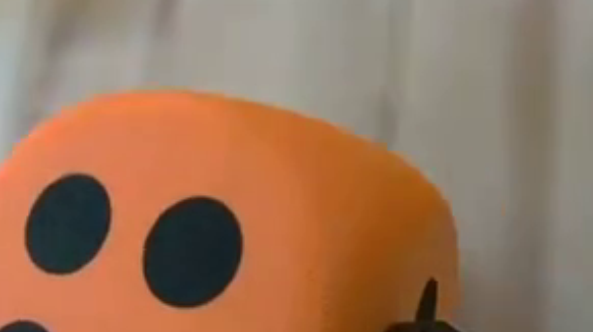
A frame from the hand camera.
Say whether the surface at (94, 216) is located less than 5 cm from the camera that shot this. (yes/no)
no

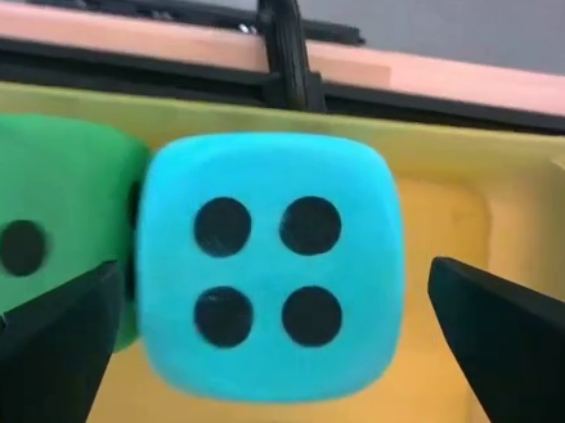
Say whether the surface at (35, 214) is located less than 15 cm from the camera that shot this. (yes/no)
yes

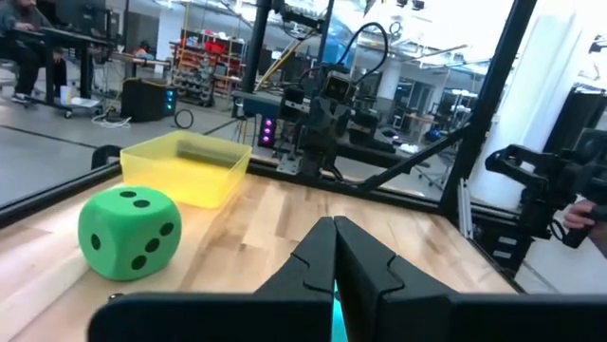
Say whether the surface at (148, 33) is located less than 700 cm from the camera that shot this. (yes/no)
yes

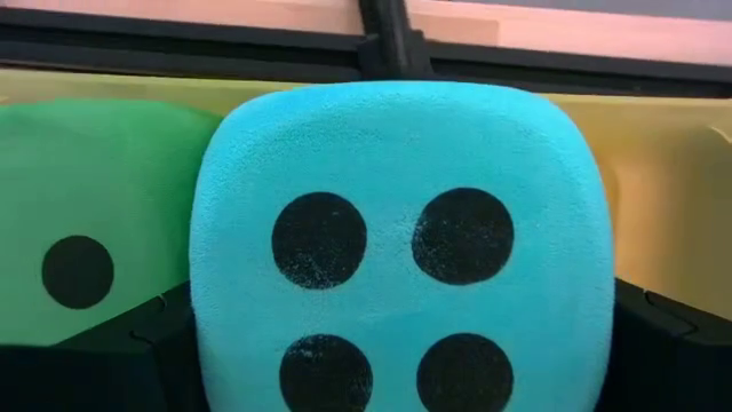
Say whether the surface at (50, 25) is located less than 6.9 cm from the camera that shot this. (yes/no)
no

